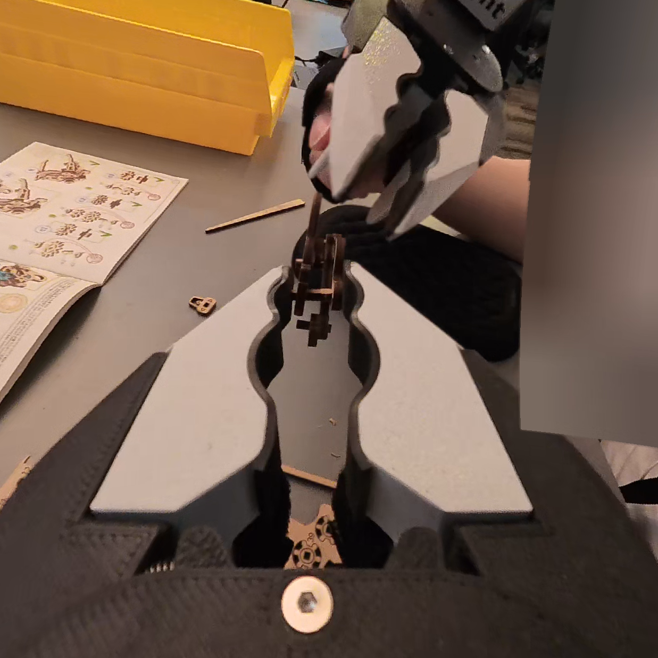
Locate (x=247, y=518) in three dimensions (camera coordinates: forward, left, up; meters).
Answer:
(0.075, 0.014, -0.032)

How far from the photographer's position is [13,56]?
1.218 feet

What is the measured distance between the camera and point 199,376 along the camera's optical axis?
0.290ft

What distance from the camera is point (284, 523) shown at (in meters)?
0.200

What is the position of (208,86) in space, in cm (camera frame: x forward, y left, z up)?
(38.4, 11.3, 22.6)

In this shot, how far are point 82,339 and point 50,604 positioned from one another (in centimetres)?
22.1

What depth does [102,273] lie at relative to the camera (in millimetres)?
278

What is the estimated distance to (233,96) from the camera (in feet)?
1.277

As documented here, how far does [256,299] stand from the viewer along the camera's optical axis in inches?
4.43

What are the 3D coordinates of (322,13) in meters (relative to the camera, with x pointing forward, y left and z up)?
(1.163, 0.021, 0.894)

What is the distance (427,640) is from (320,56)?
949 mm

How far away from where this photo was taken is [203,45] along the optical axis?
1.165ft

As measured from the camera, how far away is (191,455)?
0.073m

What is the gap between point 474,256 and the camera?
1.180ft

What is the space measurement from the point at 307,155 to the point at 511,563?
9.20 inches

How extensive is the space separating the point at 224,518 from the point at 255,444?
12 millimetres
